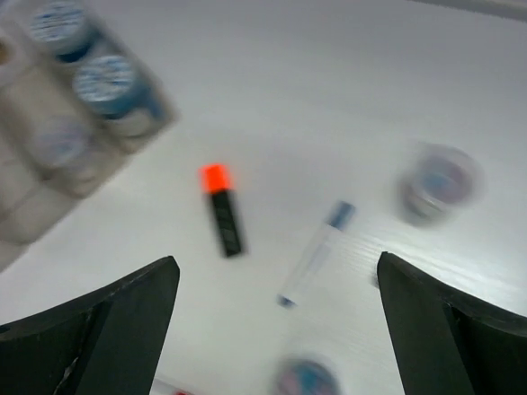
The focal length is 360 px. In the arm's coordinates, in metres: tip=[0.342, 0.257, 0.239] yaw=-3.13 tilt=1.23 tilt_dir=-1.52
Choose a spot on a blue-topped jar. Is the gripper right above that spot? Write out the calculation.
Blue-topped jar: pixel (109, 84)
Spot straight below the gripper: (313, 312)
Gap right in the picture ≈ -0.198 m
Gap up in the picture ≈ 0.226 m
Picture right, in the arm's axes = (cos(yaw), sin(yaw)) = (cos(-3.13), sin(-3.13)) = (-1.000, -0.012)
Picture up, in the arm's axes = (-sin(yaw), cos(yaw)) = (0.012, -1.000)
Move = gap right * picture right + gap up * picture up = -0.198 * (-1.000, -0.012) + 0.226 * (0.012, -1.000) = (0.201, -0.224) m
Target = tip + move = (0.342, 0.257) + (0.201, -0.224) = (0.543, 0.033) m
Length of the move = sqrt(0.201^2 + (-0.224)^2) = 0.301 m
Lined up (within 0.02 m)? 0.301 >= 0.02, so no
